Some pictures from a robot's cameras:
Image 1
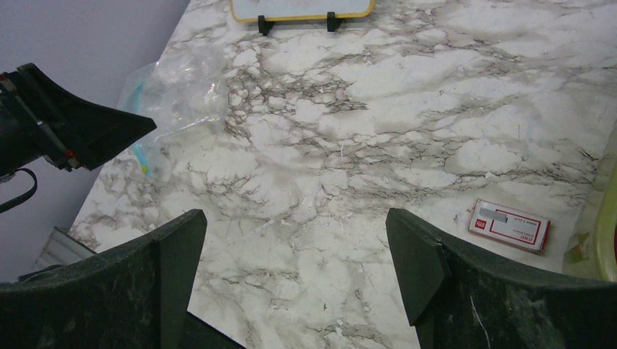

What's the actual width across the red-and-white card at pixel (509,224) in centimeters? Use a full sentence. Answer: Edge to edge, the red-and-white card at pixel (509,224) spans 3.7 centimeters.
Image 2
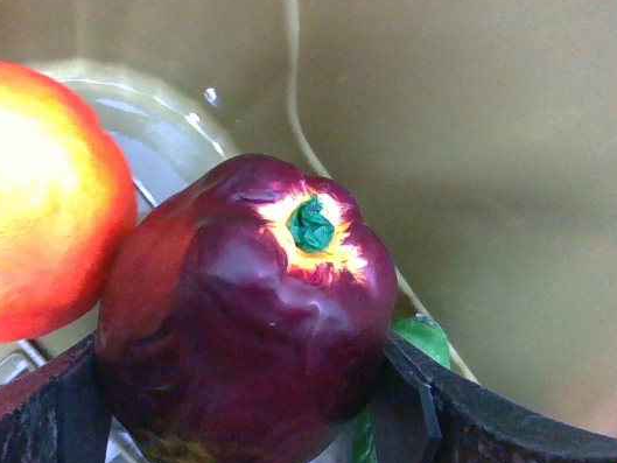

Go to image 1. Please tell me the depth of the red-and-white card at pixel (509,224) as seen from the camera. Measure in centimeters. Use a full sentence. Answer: The image puts the red-and-white card at pixel (509,224) at a depth of 33.6 centimeters.
